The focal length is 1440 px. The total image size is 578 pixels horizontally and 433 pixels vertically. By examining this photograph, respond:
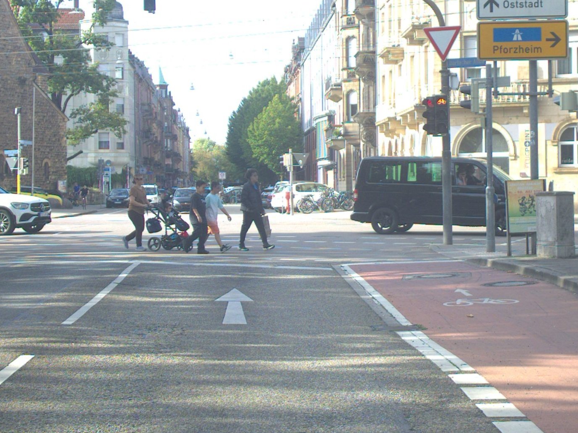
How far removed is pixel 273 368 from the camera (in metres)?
11.4

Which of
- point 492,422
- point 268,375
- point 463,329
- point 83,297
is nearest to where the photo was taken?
point 492,422

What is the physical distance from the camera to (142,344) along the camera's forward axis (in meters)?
13.0

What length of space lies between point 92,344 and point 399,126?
62759 mm

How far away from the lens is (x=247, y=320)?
50.4ft

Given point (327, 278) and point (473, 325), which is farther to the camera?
point (327, 278)

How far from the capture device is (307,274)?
2245 cm

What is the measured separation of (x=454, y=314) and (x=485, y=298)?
1.83m

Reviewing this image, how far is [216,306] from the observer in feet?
56.0

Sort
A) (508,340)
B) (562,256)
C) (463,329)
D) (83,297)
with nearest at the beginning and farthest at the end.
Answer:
(508,340), (463,329), (83,297), (562,256)

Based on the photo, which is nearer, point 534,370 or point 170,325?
point 534,370

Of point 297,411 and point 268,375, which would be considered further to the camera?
point 268,375

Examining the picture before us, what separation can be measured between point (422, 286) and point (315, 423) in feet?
35.5

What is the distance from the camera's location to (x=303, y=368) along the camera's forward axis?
11.4 metres

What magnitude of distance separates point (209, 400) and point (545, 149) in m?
52.3

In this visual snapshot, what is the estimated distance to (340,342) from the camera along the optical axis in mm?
13427

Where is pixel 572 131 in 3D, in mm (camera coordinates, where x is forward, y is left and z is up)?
(60211, -11828, 3542)

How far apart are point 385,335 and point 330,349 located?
1403mm

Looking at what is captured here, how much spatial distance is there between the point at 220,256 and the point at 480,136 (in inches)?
1873

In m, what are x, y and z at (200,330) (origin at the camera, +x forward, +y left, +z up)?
(14.38, 0.88, -1.12)

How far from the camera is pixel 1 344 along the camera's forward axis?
42.0 ft

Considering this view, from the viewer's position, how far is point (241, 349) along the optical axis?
1277 cm

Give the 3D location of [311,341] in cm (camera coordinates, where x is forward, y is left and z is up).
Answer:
(1344, -20, -116)
